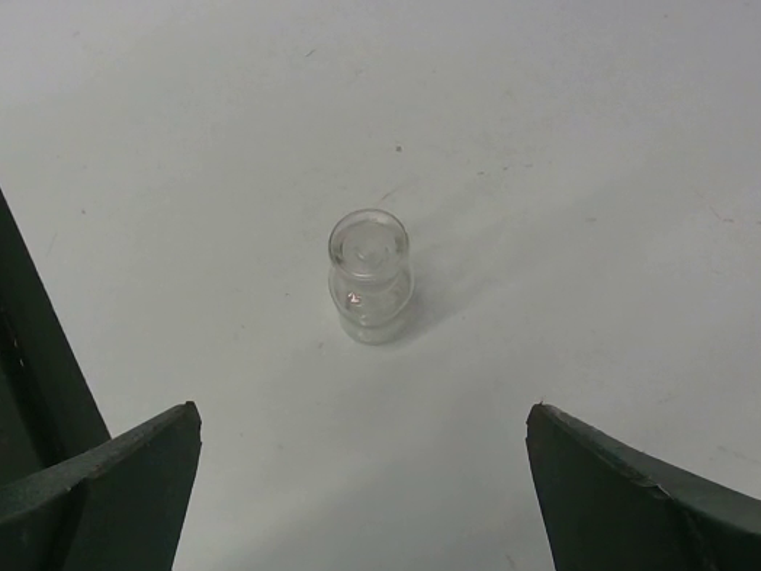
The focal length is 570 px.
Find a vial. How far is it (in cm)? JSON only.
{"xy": [371, 284], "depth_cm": 27.1}
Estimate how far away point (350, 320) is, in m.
0.313
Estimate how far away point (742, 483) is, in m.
0.309
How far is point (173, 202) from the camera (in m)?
0.382
